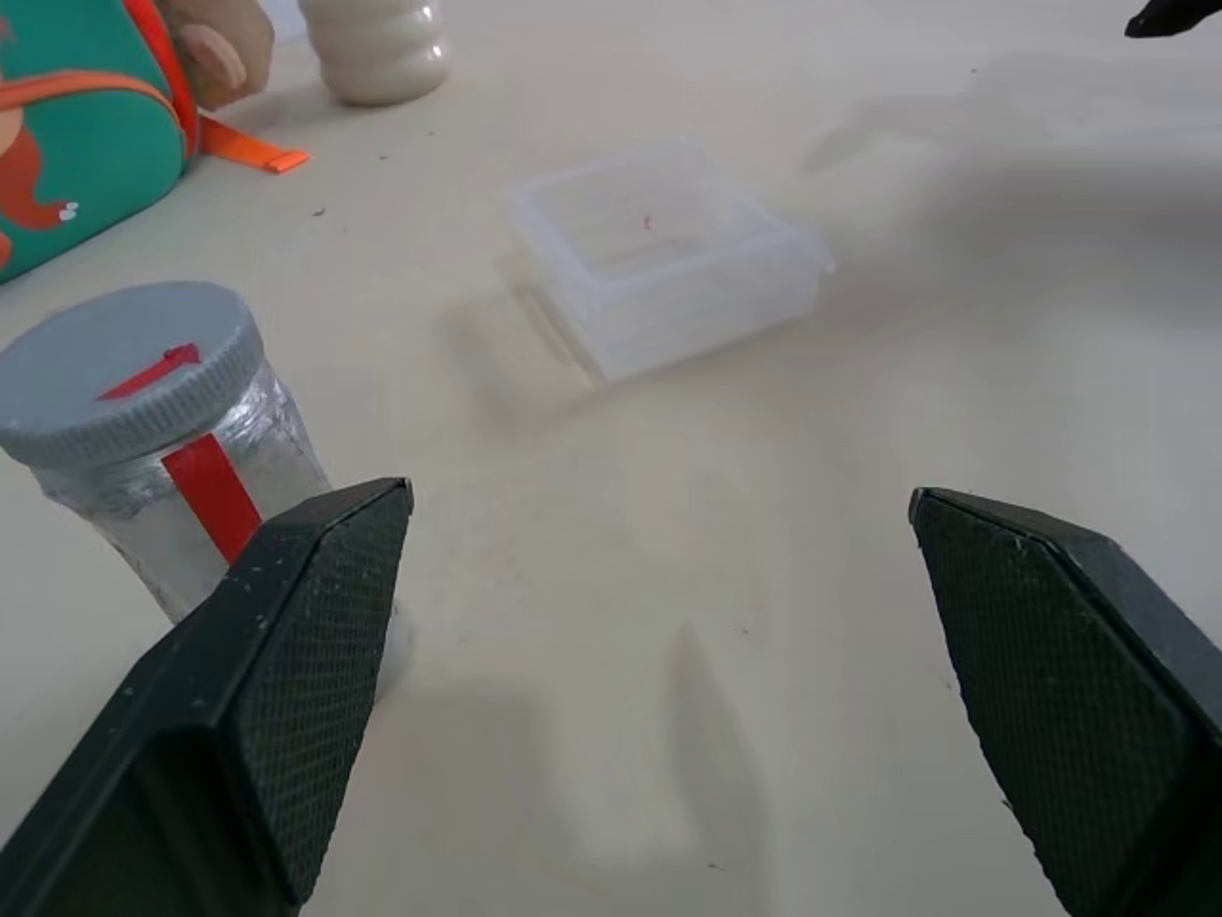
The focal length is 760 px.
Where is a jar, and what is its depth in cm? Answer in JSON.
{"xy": [149, 419], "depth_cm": 11.3}
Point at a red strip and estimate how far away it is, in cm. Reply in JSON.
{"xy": [210, 486], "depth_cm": 12.4}
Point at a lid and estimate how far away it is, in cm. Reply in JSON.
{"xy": [138, 367], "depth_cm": 11.8}
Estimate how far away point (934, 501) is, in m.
0.10
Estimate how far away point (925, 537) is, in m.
0.10
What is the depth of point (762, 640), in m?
0.19
